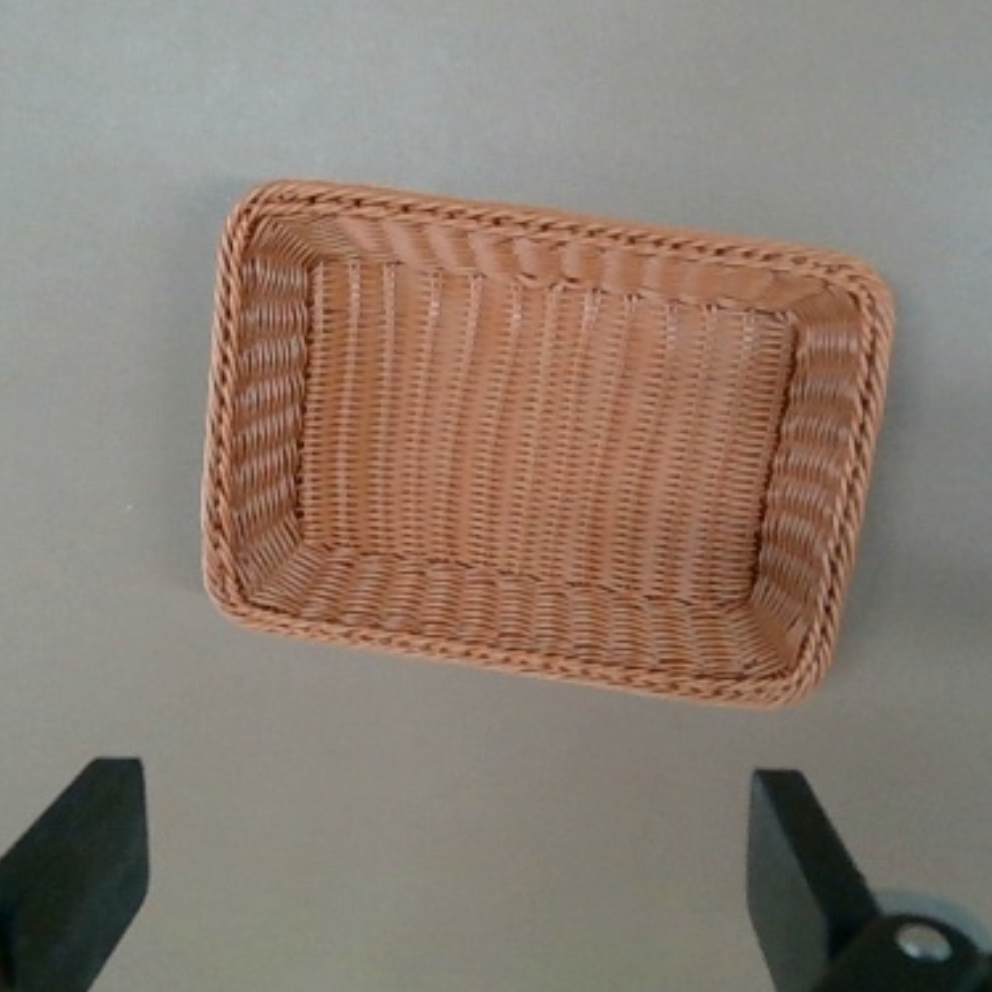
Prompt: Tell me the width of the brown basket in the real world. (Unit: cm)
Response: 24.2 centimetres

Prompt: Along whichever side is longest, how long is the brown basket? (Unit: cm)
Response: 34.3 centimetres

